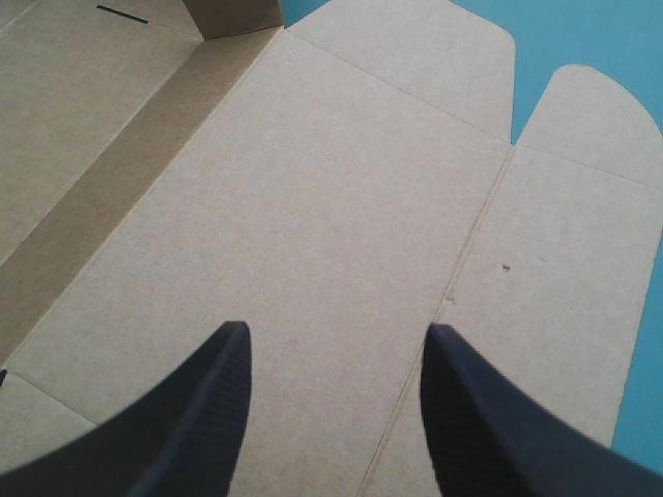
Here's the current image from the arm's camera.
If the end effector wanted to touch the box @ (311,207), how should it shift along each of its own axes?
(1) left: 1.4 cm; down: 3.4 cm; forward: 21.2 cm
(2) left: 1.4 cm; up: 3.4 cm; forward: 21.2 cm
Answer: 1
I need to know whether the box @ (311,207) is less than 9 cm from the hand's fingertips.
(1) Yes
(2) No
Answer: 2
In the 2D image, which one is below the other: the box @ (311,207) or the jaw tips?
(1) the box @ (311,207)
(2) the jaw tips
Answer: 2
